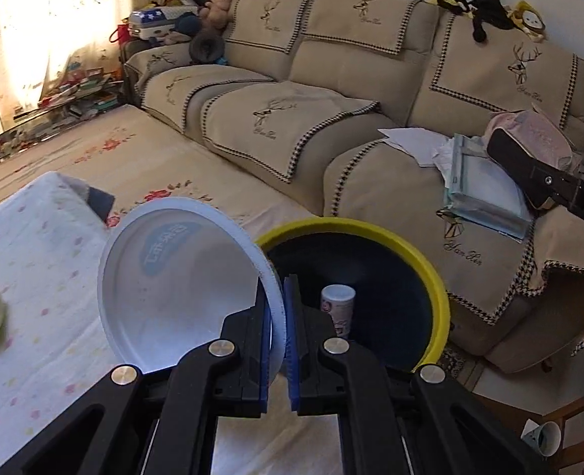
**The yellow-rimmed bin at pixel (376, 233) is how far from the camera (cm)?**
37.8

**How far does the camera sit from the surface at (519, 275) (cm)?**
63.4

**Which is the far one, the surface at (342, 18) or the surface at (185, 50)?**
surface at (185, 50)

**Guess how far the surface at (498, 238) is from the lens. I need it in cm.**
67.2

**What's the depth of the surface at (33, 108) in this frame (cm)?**
164.3

